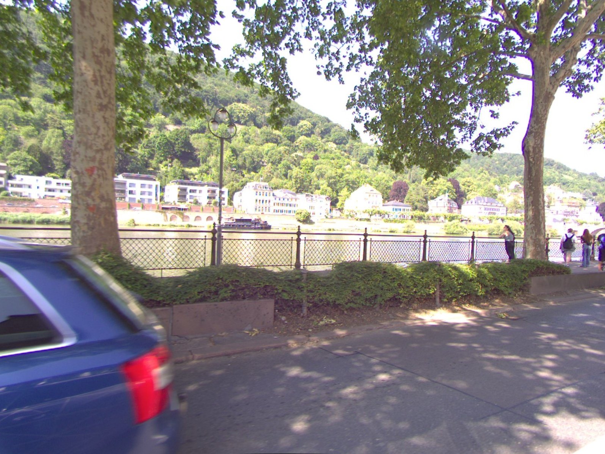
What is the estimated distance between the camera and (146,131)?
9.39 m

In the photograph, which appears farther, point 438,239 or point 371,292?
point 438,239

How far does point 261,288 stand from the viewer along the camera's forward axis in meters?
5.70

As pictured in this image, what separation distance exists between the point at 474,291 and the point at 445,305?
112 centimetres

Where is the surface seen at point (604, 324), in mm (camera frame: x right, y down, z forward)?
(5159, 1594, 6568)

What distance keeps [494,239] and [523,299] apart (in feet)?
25.7

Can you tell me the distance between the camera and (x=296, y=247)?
10522 mm

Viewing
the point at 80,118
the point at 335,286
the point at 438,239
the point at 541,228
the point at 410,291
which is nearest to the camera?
the point at 80,118

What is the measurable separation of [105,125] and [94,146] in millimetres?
337

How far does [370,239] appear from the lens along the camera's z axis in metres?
12.2

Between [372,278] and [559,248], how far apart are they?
577 inches

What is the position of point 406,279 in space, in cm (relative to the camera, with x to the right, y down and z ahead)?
(192, 94, 699)

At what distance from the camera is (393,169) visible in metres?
13.2

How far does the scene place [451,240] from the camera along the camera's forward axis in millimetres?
14444

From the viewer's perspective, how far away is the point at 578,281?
10.9 metres

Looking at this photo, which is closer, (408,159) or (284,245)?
(284,245)

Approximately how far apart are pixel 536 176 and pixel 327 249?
21.1ft

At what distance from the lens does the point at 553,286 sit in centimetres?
1008

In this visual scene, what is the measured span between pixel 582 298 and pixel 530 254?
2200 mm

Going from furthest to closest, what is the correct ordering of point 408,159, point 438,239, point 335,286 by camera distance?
1. point 408,159
2. point 438,239
3. point 335,286

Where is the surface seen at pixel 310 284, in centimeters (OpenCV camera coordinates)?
(13, 89, 595)

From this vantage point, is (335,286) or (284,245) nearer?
(335,286)

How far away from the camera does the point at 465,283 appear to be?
7.96 metres
